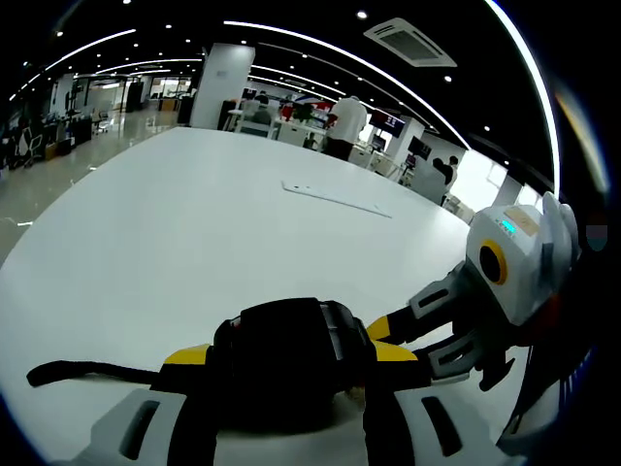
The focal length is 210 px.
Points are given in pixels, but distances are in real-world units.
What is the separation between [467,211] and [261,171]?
602.3 centimetres

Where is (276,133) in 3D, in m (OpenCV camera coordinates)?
(-0.366, -1.793, 2.916)

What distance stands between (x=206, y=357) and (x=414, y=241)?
1.605 feet

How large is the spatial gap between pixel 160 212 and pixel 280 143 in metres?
0.763

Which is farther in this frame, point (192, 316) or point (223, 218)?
point (223, 218)

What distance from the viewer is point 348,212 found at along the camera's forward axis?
429 millimetres

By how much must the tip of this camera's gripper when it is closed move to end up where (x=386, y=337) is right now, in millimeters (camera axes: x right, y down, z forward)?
(69, 16, 32)

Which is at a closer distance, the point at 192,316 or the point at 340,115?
the point at 192,316

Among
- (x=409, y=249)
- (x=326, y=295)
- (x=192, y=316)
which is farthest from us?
(x=409, y=249)

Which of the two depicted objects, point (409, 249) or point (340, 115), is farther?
point (340, 115)

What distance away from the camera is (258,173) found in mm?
444

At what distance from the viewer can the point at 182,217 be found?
237mm

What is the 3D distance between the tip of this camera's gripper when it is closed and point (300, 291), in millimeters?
95

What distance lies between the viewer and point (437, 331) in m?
0.219

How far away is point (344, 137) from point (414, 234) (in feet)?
7.987

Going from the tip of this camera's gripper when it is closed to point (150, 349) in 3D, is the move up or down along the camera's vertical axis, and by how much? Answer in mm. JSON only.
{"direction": "down", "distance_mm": 18}

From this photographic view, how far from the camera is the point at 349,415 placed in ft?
0.383

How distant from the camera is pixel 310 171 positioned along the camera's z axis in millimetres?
591

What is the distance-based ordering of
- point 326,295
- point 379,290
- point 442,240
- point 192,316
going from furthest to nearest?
point 442,240
point 379,290
point 326,295
point 192,316

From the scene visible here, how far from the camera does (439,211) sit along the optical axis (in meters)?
1.008

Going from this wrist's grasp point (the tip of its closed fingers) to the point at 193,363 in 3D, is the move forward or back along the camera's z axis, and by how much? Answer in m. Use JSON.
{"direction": "back", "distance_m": 0.045}

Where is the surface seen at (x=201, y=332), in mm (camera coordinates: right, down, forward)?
(-77, 68, 140)

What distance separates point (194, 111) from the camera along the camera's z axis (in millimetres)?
3959

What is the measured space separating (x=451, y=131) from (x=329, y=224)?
7.247 m

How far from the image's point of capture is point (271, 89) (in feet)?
17.329

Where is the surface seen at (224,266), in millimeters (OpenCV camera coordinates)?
(-77, 21, 202)

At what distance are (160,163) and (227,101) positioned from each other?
521.6cm
